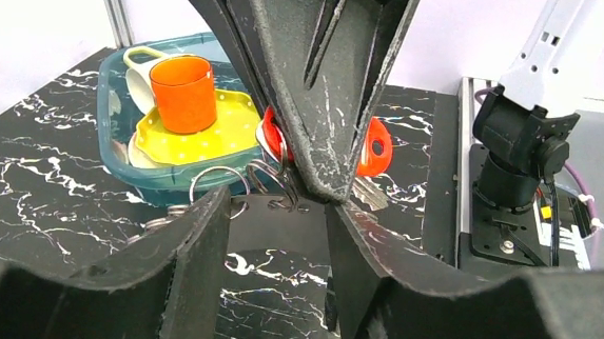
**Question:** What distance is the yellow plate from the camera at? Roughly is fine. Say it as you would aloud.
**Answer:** Twenty-three inches.

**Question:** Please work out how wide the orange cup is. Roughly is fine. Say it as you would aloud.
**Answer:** Three inches.

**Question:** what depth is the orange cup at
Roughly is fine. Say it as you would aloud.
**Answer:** Twenty-three inches.

